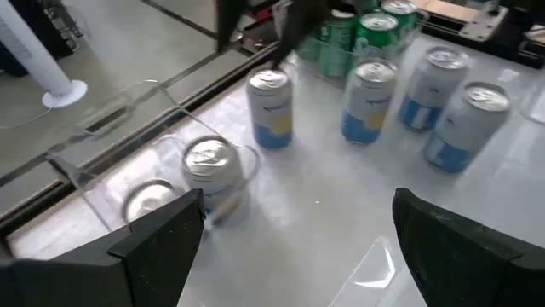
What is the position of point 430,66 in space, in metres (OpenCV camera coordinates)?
(0.218, -0.126, 0.382)

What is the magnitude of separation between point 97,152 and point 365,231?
0.444 metres

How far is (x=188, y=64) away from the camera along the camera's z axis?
2.229 metres

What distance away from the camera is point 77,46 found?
2.512 meters

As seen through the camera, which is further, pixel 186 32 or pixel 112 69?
pixel 186 32

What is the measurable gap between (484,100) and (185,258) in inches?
15.09

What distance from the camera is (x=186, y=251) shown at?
0.292 feet

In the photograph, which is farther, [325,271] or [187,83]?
[187,83]

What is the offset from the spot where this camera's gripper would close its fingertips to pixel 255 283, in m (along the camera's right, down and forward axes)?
(-0.033, 0.137, 0.228)

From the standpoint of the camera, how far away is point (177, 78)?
6.978ft

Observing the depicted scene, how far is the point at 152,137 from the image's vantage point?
495mm

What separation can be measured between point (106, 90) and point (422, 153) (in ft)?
7.490

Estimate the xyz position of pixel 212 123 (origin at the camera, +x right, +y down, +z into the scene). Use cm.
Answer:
(-11.5, -6.1, 51.2)

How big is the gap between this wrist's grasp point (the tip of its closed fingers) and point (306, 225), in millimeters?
282

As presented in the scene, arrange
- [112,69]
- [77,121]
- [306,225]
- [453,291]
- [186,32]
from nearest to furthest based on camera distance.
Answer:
[453,291], [306,225], [77,121], [112,69], [186,32]

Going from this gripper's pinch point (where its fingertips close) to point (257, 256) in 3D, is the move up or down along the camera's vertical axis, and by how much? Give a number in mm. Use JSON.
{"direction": "down", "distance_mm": 110}

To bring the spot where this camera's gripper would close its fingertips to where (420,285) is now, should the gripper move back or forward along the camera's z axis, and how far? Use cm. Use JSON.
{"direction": "back", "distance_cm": 2.2}

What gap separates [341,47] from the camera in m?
0.496

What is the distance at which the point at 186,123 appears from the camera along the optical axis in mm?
517

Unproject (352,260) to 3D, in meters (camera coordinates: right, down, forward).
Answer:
(0.099, 0.131, 0.346)

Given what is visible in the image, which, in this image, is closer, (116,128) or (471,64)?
(116,128)

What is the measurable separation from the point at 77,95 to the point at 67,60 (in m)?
0.605

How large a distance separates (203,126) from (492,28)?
2.176 feet

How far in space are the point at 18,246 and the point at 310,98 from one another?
0.517m

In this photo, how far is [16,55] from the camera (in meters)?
1.737

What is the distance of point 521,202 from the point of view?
0.378 meters

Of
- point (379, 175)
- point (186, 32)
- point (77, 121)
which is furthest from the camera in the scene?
point (186, 32)
